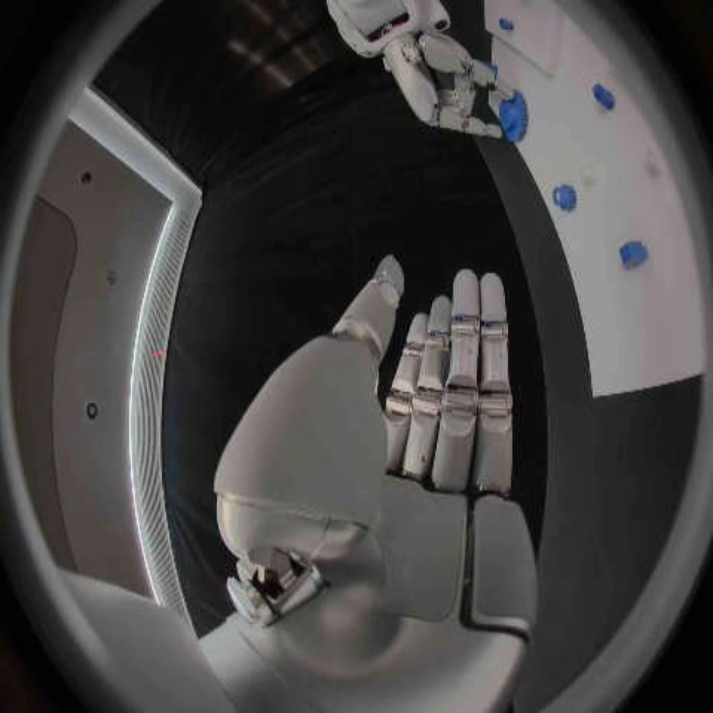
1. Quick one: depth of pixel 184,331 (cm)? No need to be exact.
84cm.
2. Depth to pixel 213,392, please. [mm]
685mm.
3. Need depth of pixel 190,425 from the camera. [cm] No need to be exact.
69cm.
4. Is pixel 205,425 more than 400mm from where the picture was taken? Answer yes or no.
Yes.
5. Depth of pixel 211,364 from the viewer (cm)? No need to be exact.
72cm.
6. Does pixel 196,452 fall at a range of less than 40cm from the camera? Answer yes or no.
No.
